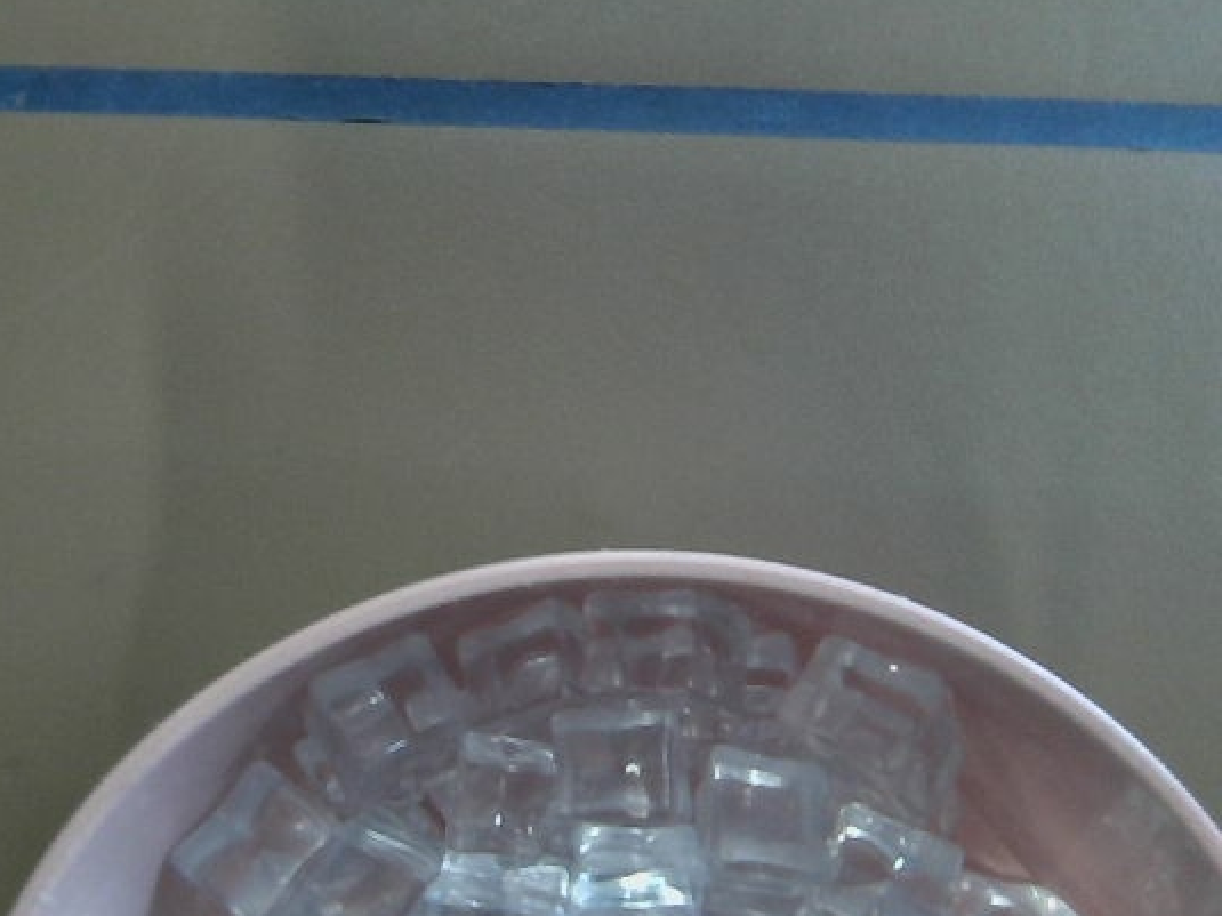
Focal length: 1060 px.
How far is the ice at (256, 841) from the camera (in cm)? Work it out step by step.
Actual span ~ 2.5 cm
Endpoints: (209, 894), (300, 792)
Apparent span = sqrt((300 - 209)**2 + (894 - 792)**2) = 137 px
Distance from the camera = focal length * actual span / apparent span = 1060 * 2.5 / 137 = 19.3 cm
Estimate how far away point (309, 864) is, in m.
0.201
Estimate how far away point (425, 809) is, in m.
0.203
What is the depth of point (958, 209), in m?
0.234
